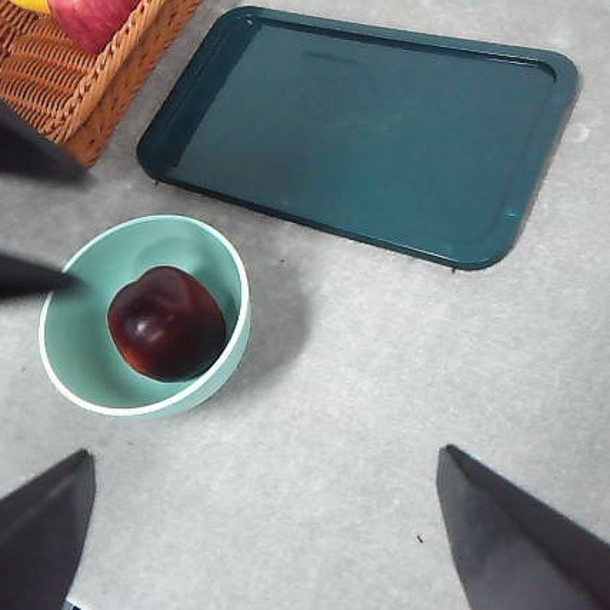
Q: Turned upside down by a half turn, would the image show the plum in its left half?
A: no
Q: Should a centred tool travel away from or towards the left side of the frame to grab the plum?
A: towards
